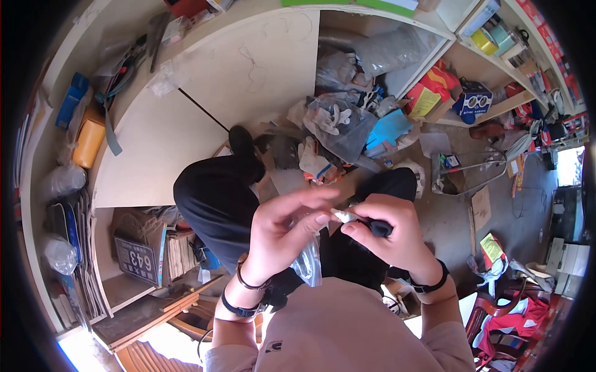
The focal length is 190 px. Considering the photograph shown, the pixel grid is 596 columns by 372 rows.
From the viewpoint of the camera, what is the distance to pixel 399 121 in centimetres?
77.0

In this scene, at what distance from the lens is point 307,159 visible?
74.7 centimetres

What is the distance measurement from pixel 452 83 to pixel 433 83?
137mm

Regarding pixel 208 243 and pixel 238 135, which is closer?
pixel 208 243

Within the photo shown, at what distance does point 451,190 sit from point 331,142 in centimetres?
98.6

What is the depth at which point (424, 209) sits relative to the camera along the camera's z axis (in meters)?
1.104

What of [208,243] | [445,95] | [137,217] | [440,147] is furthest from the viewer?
[440,147]

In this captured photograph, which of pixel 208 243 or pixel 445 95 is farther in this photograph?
pixel 445 95

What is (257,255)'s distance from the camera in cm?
20.5

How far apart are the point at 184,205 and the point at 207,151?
0.506m

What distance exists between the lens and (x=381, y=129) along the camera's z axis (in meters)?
0.777

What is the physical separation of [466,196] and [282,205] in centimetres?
145.0

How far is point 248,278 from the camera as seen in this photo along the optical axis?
0.221m

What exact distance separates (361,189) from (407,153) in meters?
0.550

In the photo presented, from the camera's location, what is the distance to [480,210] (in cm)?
109.1

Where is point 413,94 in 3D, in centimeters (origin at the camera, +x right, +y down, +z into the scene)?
(57.8, -48.9, 82.1)

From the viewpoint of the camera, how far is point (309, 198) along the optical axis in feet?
0.638

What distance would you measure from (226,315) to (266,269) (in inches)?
7.13

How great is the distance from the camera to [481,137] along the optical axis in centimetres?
111.1

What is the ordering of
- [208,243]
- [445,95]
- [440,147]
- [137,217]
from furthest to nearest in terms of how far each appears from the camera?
[440,147]
[445,95]
[137,217]
[208,243]

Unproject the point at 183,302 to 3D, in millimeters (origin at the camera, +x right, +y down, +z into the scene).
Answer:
(-525, 501, 582)

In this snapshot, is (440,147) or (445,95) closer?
(445,95)

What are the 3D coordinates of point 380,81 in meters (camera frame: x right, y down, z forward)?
(0.424, -0.594, 0.908)
